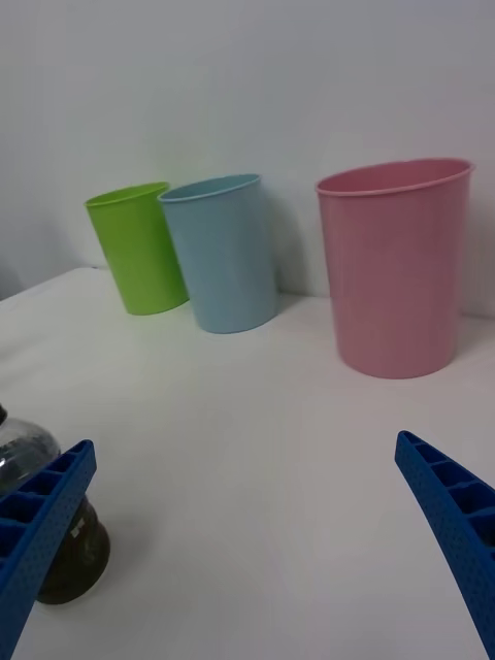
* **greater camera distance (pixel 47,274, pixel 172,290):** pixel 47,274
* **pixel 47,274 / pixel 172,290 distance:** 827 mm
* **pixel 21,251 vs pixel 63,233 nearer:** pixel 63,233
* **camera-to-pixel 70,120 distance:** 914 mm
* **line length pixel 70,120 to pixel 271,424:** 859 mm
* **range to pixel 271,424:** 455 mm
